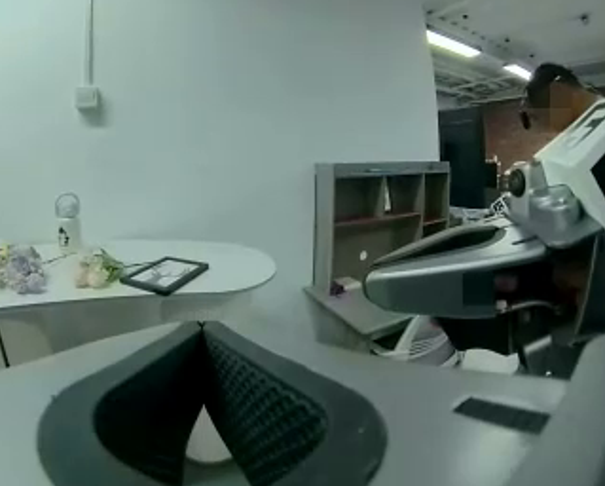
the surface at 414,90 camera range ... 153 centimeters
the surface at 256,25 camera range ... 101 centimeters
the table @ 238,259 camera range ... 85 centimeters
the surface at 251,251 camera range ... 93 centimeters
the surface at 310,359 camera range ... 9 centimeters
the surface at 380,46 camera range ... 135 centimeters
